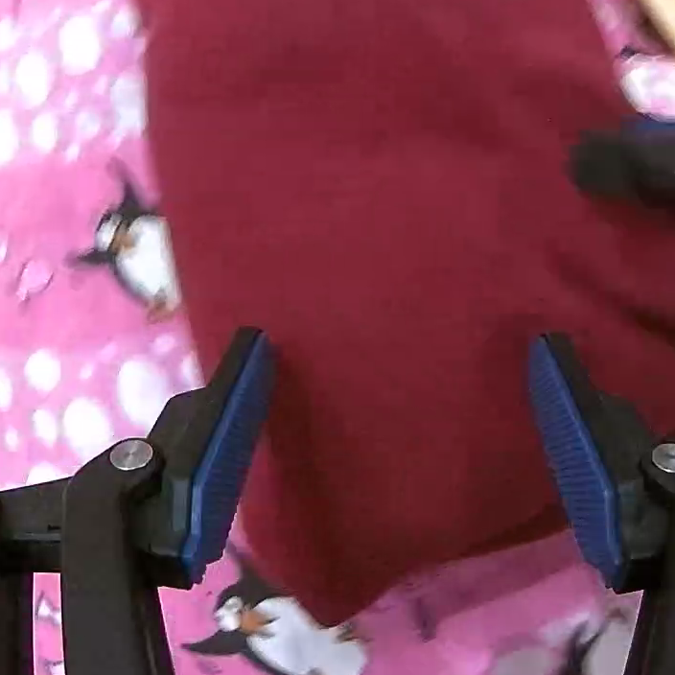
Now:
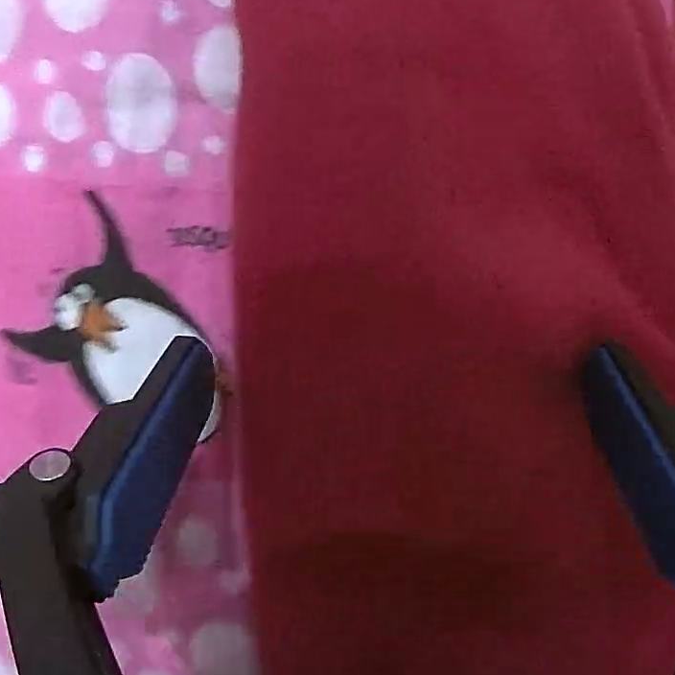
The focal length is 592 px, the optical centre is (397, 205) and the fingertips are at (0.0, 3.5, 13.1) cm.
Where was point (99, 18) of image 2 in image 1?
[97, 60]
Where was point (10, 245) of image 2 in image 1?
[64, 205]
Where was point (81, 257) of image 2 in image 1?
[109, 202]
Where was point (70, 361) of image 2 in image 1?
[108, 267]
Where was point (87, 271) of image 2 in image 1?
[114, 209]
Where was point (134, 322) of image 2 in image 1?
[146, 231]
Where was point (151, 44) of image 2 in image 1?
[133, 66]
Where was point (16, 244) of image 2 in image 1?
[68, 203]
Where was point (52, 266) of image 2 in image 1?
[92, 211]
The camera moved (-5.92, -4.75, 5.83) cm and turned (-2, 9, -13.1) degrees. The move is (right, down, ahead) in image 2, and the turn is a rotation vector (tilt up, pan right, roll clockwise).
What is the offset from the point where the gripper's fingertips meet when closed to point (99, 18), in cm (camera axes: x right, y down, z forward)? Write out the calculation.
In image 1: (97, 60)
Lens distortion: too large to triangulate
Depth by eye: about 13.0 cm
Right of the camera: about -7.5 cm
Down from the camera: about -4.7 cm
From the fingertips = (right, down, depth) - fingertips = (-7.5, -4.7, 13.0) - (0.0, 3.5, 13.1) = (-7.5, -8.2, -0.1) cm
Between the fingers? no
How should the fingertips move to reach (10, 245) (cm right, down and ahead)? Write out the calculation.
In image 1: (64, 205)
Lens distortion: too large to triangulate
Depth by eye: about 11.7 cm
Right of the camera: about -9.1 cm
Down from the camera: about 0.9 cm
From the fingertips = (right, down, depth) - fingertips = (-9.1, 0.9, 11.7) - (0.0, 3.5, 13.1) = (-9.1, -2.6, -1.4) cm
Between the fingers? no
